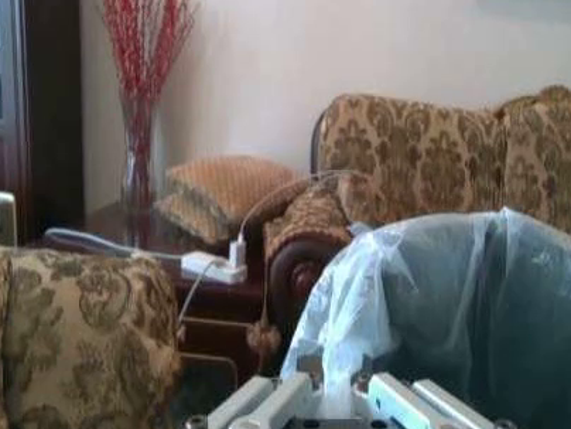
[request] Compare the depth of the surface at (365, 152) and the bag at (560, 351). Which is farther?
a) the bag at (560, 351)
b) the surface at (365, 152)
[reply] b)
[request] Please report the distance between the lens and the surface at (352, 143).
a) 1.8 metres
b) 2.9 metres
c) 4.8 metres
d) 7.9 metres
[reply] a)
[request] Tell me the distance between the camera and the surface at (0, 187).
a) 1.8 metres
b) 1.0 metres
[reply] a)
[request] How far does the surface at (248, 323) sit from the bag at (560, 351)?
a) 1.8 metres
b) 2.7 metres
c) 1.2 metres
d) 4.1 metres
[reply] c)
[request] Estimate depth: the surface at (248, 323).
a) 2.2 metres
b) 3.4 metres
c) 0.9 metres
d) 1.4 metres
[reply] d)
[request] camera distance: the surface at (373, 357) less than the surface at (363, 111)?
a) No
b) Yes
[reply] b)
